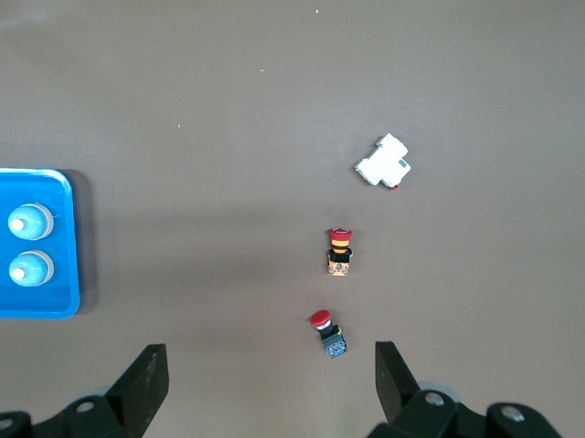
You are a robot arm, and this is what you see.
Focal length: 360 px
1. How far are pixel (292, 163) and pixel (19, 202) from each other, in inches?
~19.0in
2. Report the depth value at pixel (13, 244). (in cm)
The camera is 62.8cm from pixel (13, 244).
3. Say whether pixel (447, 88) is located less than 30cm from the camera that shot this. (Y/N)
N
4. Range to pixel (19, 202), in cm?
Looks like 61.6cm.
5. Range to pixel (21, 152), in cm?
Approximately 60.9cm.
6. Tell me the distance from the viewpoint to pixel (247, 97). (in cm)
Approximately 58.9cm.
